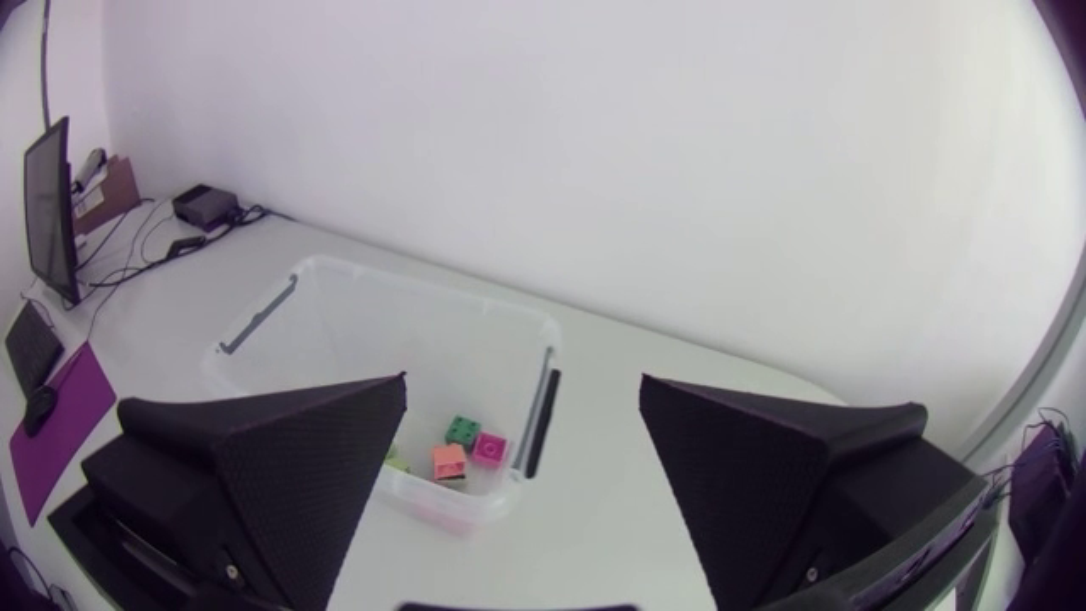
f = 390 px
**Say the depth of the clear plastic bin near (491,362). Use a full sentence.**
Looking through the camera, the clear plastic bin near (491,362) is about 15.4 in away.

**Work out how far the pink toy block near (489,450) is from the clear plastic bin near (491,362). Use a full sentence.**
From the pink toy block near (489,450) to the clear plastic bin near (491,362) it is 3.9 in.

